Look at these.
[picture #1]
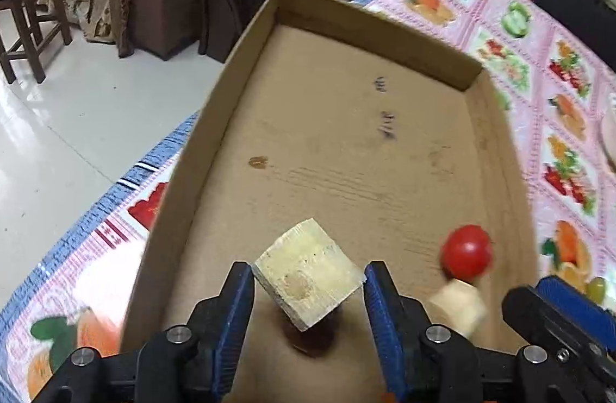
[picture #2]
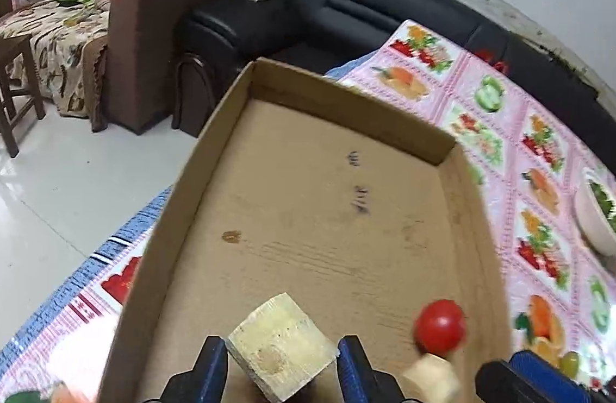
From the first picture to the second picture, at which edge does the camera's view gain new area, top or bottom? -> top
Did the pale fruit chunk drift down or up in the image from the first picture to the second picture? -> down
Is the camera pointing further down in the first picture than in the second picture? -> yes
